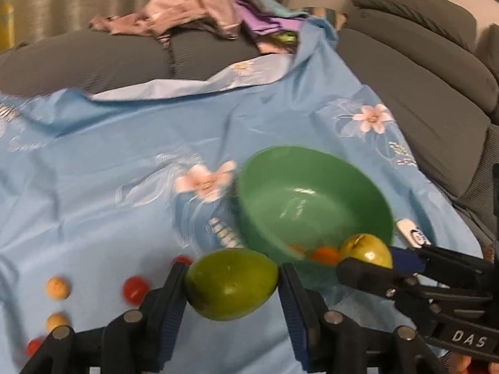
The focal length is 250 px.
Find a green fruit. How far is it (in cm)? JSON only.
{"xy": [227, 282], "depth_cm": 9.5}
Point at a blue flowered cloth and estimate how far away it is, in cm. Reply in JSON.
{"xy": [93, 190], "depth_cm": 31.5}
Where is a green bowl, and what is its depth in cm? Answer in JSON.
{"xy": [302, 198], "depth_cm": 38.3}
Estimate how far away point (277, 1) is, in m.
1.068
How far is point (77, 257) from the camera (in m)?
0.257
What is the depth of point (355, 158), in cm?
55.2
